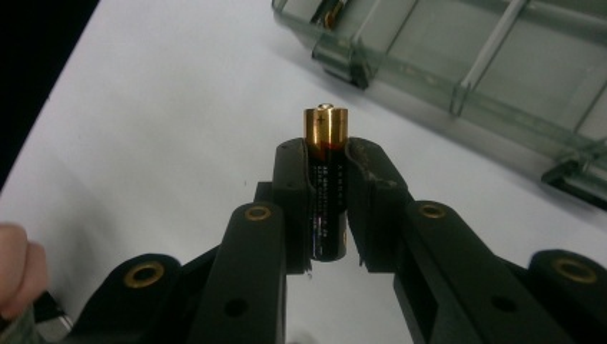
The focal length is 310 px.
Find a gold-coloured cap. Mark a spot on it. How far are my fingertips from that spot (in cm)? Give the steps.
Where the fingertips would meet: pixel (327, 190), depth ≈ 11.2 cm
Gold-coloured cap: pixel (325, 118), depth ≈ 8.6 cm
Forward = object depth - fingertip depth = 8.6 - 11.2 = -2.6 cm
Right of the fingertips ≈ -0.3 cm
Down from the fingertips ≈ -2.1 cm
Distance = √(forward² + right² + down²) = √((-2.6)² + (-0.3)² + (-2.1)²) = 3.4 cm
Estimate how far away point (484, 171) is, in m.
0.15
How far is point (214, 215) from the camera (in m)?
0.20
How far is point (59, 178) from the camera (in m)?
0.26
